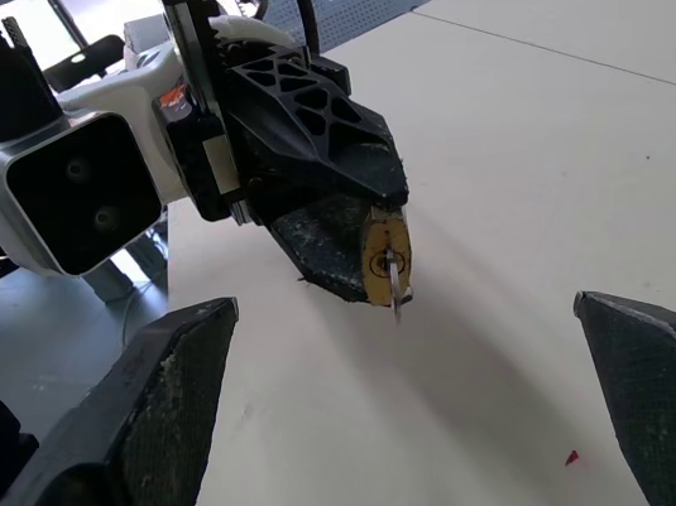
Question: Identify the one closer to the camera: the spot at (167, 181) or the spot at (164, 413).
Answer: spot at (164, 413)

Question: distance from camera to the spot at (428, 470) (cm)? Number only.
Answer: 19.3

Question: depth from camera for the spot at (257, 451)
Report lengths in cm. Number only.
Answer: 23.0

Question: Can you tell how far the spot at (464, 220) is from the camera (cm)? Number only.
Answer: 30.2

Question: Quick one: how much further out is the spot at (570, 463) than the spot at (398, 194) (cm)? Number only.
Answer: 6.8

Question: In the actual world, the spot at (570, 463) is how far from the spot at (398, 194) (cm)? Number only.
Answer: 13.4

